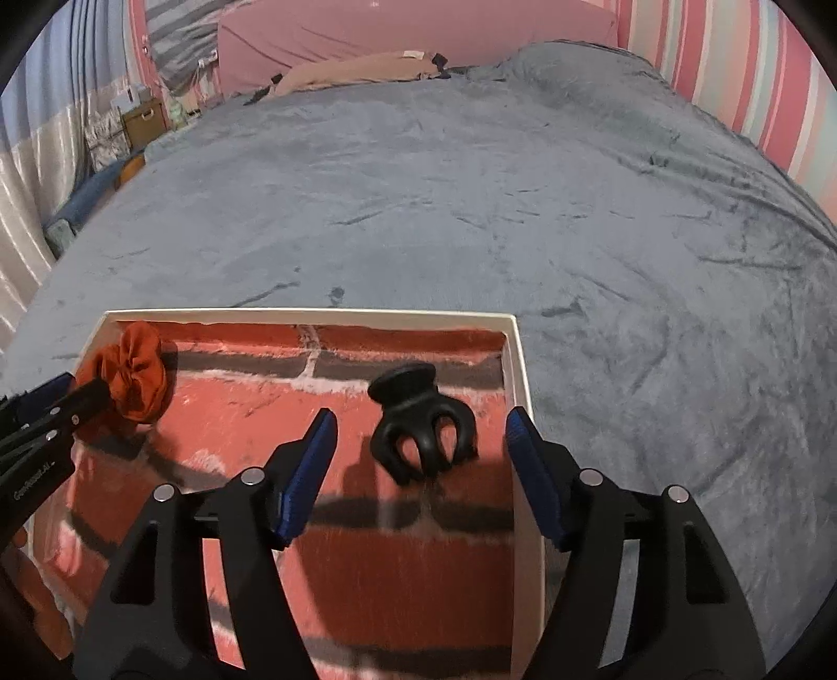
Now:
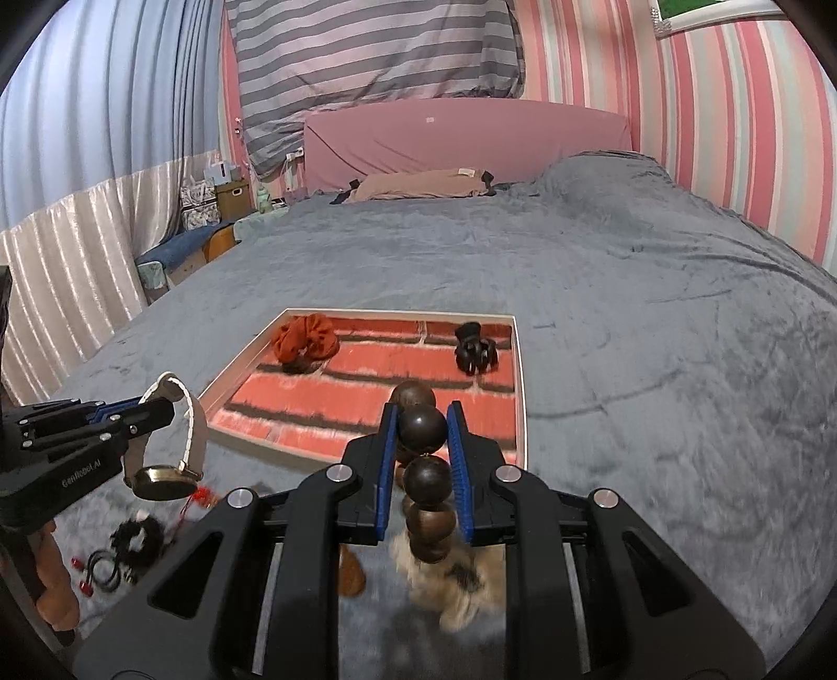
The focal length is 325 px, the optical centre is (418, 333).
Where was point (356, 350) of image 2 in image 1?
[195, 398]
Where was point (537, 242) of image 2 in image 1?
[516, 135]
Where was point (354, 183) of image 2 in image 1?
[276, 78]
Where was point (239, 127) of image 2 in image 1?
[147, 45]
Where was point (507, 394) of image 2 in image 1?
[499, 533]
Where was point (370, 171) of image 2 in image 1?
[295, 63]
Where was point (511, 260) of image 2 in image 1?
[481, 160]
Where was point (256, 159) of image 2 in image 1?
[165, 74]
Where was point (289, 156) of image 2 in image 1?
[202, 62]
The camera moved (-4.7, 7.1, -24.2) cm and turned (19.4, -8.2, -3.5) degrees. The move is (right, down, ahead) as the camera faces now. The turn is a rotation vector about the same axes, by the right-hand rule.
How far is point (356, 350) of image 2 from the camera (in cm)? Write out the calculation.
In image 1: (195, 398)
Lens distortion: too large to triangulate
Depth by eye ~ 41.3 cm
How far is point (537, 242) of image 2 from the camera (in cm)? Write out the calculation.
In image 1: (516, 135)
Lens distortion: too large to triangulate
Depth by eye ~ 75.8 cm
